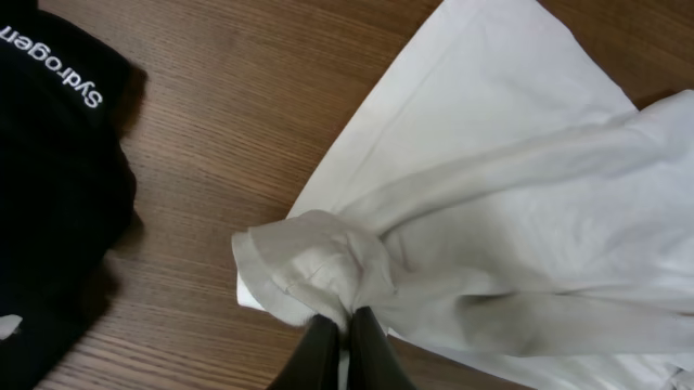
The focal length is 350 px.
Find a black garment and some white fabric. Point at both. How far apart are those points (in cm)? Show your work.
Black garment: at (66, 177), depth ~ 20.3 cm
White fabric: at (500, 184), depth ~ 26.2 cm
Difference across the image ~ 27.8 cm
Depth difference = 26.2 - 20.3 = 5.9 cm
Distance = sqrt(difference across the image**2 + depth difference**2) = sqrt(27.8**2 + 5.9**2) = 28.4 cm
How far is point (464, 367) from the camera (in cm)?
27.2
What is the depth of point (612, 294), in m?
0.285
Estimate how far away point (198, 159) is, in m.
0.236
